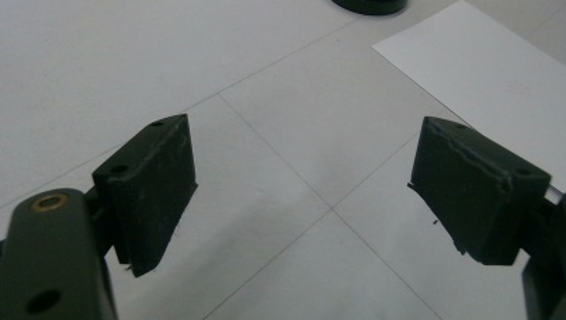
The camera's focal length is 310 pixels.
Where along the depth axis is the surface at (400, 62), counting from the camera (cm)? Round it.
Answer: Around 20 centimeters.
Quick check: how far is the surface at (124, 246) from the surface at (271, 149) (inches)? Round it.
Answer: Around 4 inches.
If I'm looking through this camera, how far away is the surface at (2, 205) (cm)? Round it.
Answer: Around 13 centimeters.
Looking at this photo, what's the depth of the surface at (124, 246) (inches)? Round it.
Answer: Around 3 inches.
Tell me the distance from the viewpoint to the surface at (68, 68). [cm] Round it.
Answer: Around 18 centimeters.
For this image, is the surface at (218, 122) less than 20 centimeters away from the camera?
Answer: Yes.
